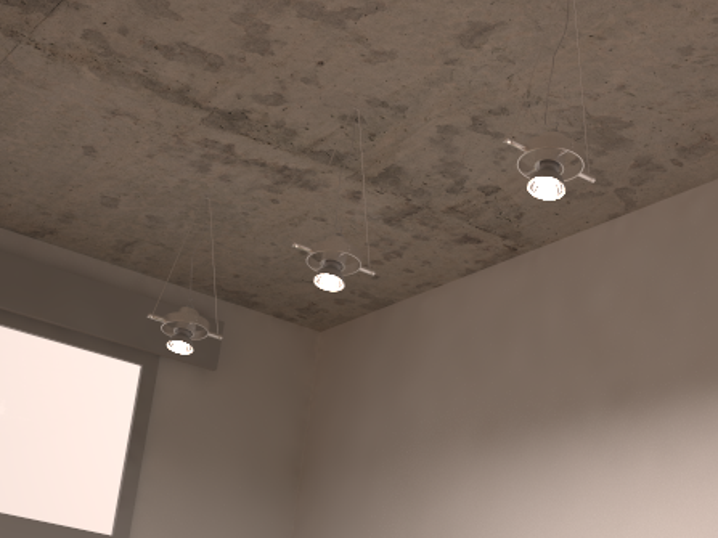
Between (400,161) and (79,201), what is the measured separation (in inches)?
44.4

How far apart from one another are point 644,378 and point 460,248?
895mm

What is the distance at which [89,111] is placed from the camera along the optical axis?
3890mm

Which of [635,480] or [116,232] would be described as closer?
[635,480]

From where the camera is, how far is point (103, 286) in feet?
16.0

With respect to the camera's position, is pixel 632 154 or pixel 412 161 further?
pixel 412 161

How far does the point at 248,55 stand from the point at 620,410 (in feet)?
4.27

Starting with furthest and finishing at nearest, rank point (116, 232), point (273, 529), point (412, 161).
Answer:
1. point (273, 529)
2. point (116, 232)
3. point (412, 161)

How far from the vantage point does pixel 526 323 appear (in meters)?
4.22

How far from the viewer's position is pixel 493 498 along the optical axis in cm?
409

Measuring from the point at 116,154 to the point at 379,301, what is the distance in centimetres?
117

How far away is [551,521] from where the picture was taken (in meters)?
3.83

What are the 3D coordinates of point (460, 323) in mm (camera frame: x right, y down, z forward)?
(321, 172, 4536)

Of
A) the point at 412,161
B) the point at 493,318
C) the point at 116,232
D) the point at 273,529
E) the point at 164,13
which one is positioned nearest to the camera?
the point at 164,13

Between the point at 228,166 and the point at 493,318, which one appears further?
the point at 493,318

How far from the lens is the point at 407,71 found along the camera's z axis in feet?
11.2

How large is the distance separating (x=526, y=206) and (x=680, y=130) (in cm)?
65

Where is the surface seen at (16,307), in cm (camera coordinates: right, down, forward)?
(-108, 13, 470)

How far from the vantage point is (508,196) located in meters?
3.98

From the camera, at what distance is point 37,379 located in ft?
15.5

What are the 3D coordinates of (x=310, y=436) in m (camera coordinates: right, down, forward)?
(-0.18, 0.60, 5.16)

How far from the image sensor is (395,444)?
4647 mm

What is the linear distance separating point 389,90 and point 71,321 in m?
1.72
